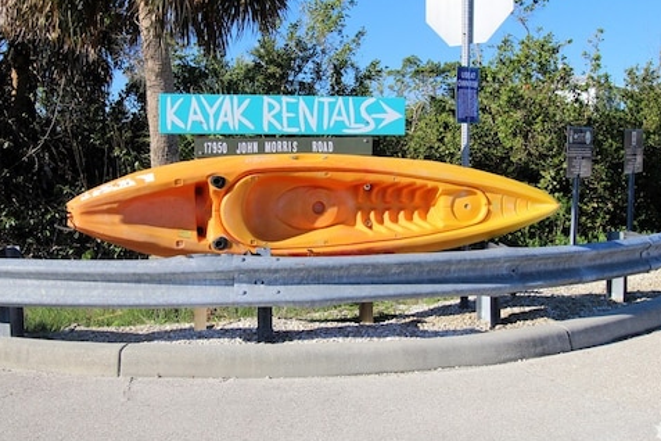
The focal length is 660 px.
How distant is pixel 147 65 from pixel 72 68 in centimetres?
244

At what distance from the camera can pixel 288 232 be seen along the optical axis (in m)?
6.19

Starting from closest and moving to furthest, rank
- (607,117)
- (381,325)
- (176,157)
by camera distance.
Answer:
(381,325)
(176,157)
(607,117)

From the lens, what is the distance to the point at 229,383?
14.3 feet

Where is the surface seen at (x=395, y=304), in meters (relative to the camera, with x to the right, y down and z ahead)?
(0.69, 0.89, 7.10)

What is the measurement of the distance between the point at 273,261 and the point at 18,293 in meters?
1.81

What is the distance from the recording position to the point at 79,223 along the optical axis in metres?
5.75

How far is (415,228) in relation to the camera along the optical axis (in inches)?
248

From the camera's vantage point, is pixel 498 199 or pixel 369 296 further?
pixel 498 199

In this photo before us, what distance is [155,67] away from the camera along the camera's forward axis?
27.2 feet

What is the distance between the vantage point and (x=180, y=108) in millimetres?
6109

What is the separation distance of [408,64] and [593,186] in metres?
20.7

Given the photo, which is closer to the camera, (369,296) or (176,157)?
(369,296)

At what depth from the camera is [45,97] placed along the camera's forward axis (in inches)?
394

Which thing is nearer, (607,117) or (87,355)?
(87,355)

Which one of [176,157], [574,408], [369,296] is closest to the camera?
[574,408]

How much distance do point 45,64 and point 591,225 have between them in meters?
9.31

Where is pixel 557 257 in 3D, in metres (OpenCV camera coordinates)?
(1.86, 0.30, 5.50)

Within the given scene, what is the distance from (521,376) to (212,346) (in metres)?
2.13

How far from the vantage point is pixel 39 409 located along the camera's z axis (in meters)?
3.83

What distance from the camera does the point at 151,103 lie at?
8311mm

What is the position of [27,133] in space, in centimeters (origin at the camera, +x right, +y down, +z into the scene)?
(-473, -135, 1008)

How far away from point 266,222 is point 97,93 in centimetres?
576
